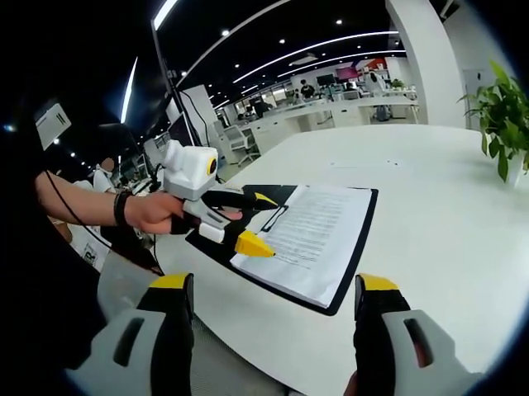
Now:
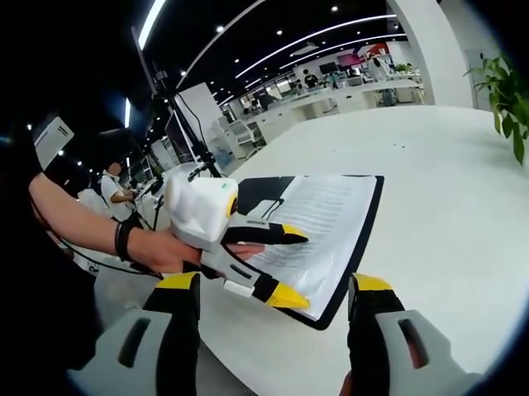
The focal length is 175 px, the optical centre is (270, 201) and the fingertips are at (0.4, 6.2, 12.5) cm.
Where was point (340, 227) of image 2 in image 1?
[341, 229]
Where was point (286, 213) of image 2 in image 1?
[291, 217]
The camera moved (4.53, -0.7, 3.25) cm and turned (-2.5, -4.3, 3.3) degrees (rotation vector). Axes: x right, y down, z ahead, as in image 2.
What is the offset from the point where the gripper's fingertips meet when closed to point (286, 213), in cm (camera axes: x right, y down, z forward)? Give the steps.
In image 1: (291, 217)
Lens distortion: small
Corrected for the turn = (291, 217) rotated by (2.5, 4.3, -3.3) degrees = (305, 208)
Disparity in x = 305 - 286 = 19 px
Pixels from centre = 305 - 270 = 35 px
Depth = (focal length × move right - pixels from centre × move ahead) / disparity = (175 × 4.53 - 35 × 3.25) / 19 = (792.75 - 113.75) / 19 = 679 / 19 = 35.7 cm
Right of the camera = (x - centre x) × depth / focal length = (286 - 270) × 35.7 / 175 = 3.3 cm
Down from the camera = (y - centre y) × depth / focal length = (213 - 201) × 35.7 / 175 = 2.4 cm
Offset = (right, down, depth) - fingertips = (3.3, 2.4, 35.7) - (0.4, 6.2, 12.5) = (2.9, -3.8, 23.2) cm
Is that point where the fingertips would close? no
